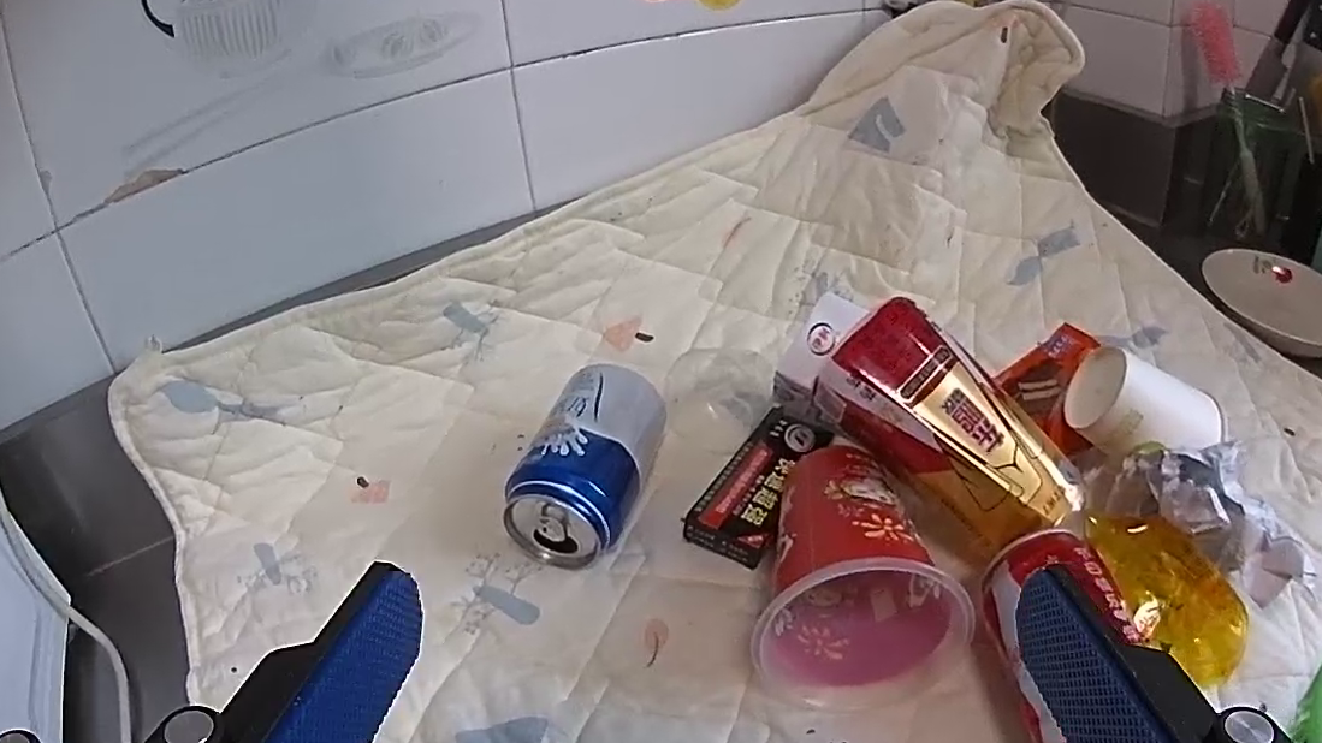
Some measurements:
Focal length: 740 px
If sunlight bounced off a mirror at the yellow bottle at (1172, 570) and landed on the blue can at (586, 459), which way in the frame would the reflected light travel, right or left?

left

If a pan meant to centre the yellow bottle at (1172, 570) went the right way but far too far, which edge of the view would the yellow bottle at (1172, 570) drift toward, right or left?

left

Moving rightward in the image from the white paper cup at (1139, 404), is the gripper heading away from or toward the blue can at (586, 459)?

away from

